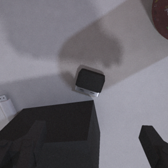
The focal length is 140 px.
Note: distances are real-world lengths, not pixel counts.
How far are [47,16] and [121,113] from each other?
156 mm

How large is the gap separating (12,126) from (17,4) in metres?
0.147

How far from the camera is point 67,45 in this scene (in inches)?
7.01

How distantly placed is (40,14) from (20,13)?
1.00 inches

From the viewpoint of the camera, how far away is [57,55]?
0.603 feet

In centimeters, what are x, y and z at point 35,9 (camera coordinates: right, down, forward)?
(-5.8, -8.8, 16.8)

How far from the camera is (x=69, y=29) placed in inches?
6.74

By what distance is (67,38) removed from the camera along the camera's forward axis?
0.175 metres

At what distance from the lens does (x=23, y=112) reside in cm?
20.8

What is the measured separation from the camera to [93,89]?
0.597ft

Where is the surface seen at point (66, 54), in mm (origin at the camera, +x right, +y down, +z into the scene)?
(-22, -37, 182)

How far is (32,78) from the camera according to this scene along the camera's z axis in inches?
7.88

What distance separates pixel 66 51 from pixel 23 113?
4.25 inches

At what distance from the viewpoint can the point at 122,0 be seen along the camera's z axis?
15.4 centimetres

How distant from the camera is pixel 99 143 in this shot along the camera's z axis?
189mm

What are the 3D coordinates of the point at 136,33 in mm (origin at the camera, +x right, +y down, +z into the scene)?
(58, -57, 163)

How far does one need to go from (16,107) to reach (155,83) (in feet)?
0.663
